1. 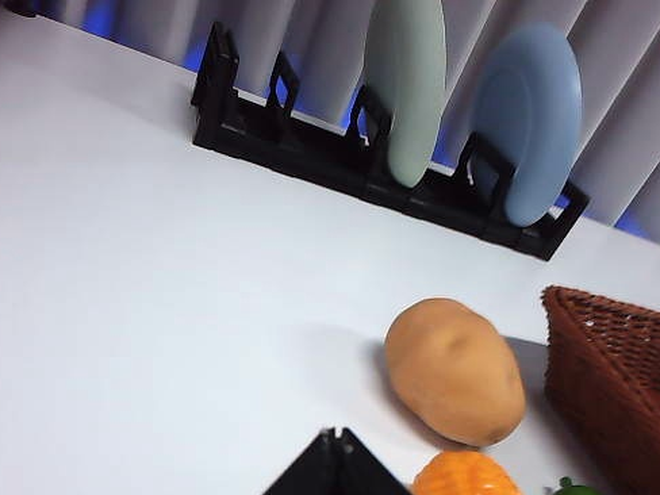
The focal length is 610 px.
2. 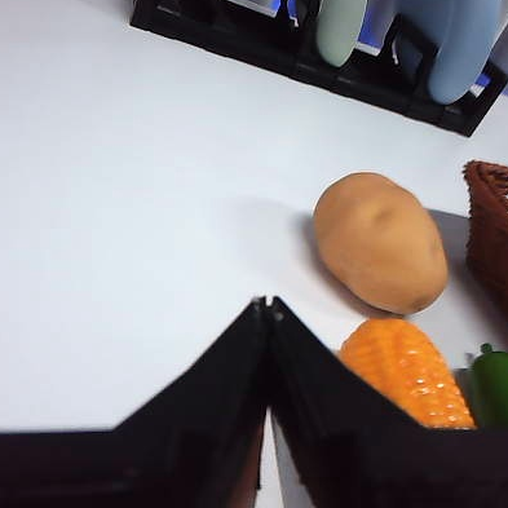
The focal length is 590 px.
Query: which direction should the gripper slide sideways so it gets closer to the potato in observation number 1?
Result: Right
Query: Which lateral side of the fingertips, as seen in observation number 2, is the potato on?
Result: Right
